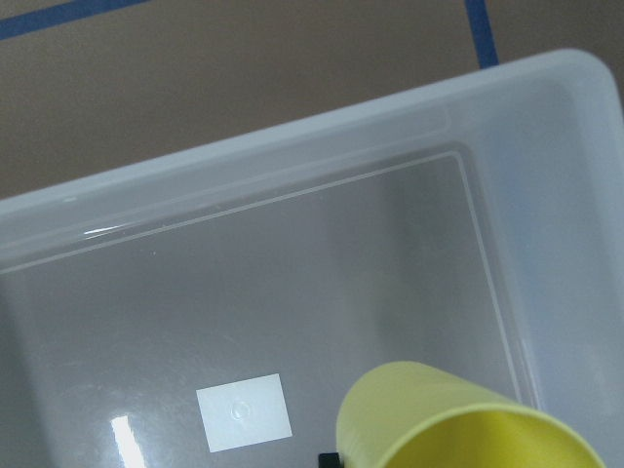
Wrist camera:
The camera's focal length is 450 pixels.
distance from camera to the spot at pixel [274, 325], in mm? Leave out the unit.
240
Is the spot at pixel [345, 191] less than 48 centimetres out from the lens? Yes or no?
yes
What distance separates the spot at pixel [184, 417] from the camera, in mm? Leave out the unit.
242
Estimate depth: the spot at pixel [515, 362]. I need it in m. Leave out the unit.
0.239
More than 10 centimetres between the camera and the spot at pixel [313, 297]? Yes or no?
yes
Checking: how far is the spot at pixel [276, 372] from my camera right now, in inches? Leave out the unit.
9.5
